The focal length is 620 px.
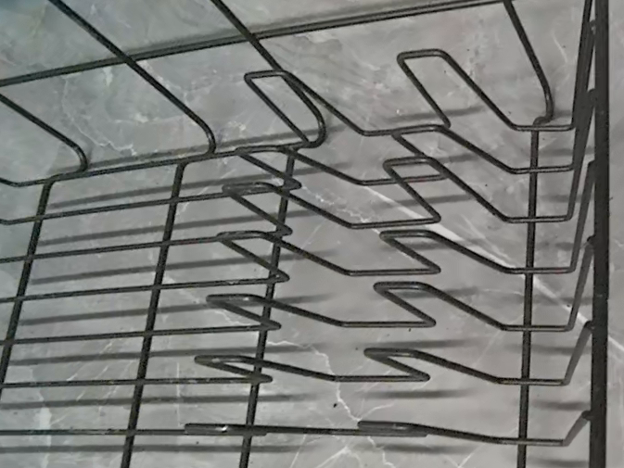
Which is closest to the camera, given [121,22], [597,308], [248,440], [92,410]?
[597,308]

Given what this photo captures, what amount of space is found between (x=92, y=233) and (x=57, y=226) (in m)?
0.03

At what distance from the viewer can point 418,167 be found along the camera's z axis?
375 millimetres

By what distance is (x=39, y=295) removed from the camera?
1.696 feet

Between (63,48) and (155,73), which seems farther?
(63,48)

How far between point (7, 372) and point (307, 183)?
0.23m

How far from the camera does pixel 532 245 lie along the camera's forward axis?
0.31 meters

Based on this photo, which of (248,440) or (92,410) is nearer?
(248,440)

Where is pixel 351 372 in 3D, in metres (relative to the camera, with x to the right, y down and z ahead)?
(0.021, 0.069, 0.354)

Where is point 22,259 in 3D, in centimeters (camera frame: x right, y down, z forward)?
(-17.3, 2.0, 52.8)

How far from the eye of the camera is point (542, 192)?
321 mm

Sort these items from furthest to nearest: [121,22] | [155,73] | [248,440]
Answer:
[121,22]
[155,73]
[248,440]

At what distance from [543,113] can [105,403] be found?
309mm

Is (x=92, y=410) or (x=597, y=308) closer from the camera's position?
(x=597, y=308)

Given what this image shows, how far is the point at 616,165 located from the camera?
11.83 inches

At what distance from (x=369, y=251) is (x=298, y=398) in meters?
0.09

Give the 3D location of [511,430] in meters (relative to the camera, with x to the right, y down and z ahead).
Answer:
(0.091, 0.088, 0.288)

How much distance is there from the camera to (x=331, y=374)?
0.36 meters

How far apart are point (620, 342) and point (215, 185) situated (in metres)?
0.28

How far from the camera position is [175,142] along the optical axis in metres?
0.50

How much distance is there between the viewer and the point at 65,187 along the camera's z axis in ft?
1.78

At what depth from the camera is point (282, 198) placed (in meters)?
0.42

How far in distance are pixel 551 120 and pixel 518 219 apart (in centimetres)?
5.6
